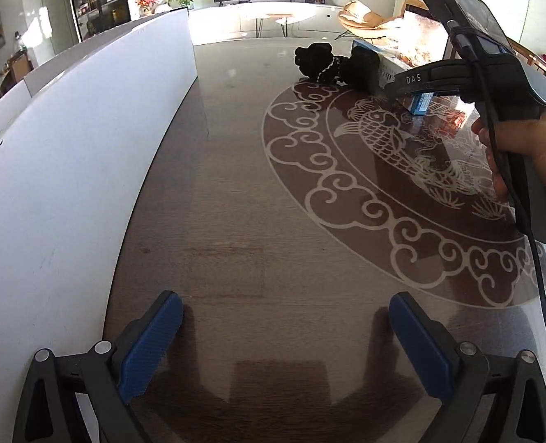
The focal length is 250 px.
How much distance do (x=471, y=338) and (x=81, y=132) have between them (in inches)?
9.07

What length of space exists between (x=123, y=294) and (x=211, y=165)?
0.349ft

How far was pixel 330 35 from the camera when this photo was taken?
2054mm

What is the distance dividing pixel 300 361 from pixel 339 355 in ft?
0.059

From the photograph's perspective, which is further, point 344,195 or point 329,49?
point 329,49

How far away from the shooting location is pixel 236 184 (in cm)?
16.4

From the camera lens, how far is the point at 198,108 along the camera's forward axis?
0.228 metres

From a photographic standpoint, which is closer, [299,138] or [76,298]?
[76,298]

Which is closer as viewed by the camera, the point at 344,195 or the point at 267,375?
the point at 267,375

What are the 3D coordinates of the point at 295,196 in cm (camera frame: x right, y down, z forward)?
(1.4, -1.5, 15.6)

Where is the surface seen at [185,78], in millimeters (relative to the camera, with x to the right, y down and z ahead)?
(-101, -162, 242)

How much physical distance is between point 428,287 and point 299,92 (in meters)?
0.222

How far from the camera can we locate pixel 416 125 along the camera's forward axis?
21.1cm

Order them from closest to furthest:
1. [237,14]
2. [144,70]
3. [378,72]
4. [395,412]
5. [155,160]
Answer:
1. [395,412]
2. [144,70]
3. [155,160]
4. [378,72]
5. [237,14]

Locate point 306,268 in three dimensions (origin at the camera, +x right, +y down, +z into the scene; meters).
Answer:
(0.017, 0.024, 0.128)

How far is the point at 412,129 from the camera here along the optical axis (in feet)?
0.677

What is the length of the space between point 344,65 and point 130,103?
21.6cm

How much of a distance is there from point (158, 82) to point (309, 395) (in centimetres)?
23.9

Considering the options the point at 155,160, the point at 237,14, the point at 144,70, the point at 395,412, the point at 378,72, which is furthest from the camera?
the point at 237,14

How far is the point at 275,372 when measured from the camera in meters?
0.098

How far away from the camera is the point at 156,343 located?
0.270ft

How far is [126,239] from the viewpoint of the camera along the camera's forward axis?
0.460 ft

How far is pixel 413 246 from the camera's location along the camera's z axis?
132 mm
